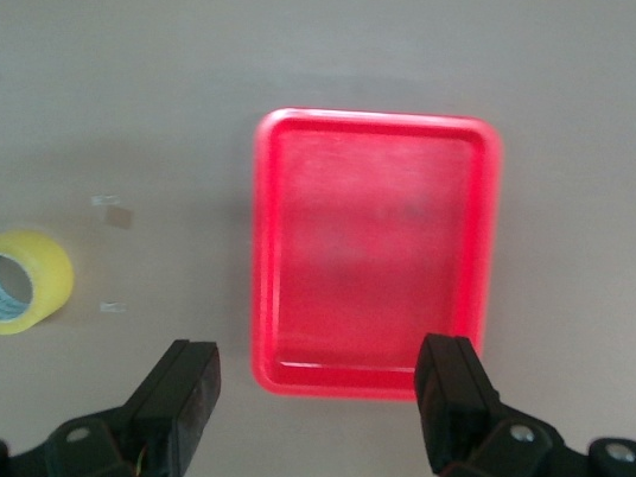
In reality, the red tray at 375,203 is 26.4 centimeters wide.
